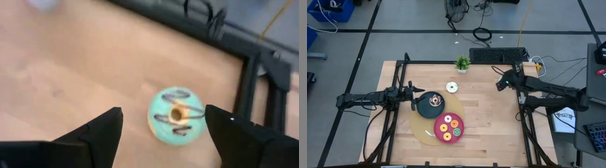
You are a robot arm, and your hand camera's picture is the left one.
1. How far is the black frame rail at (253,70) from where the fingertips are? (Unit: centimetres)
23.1
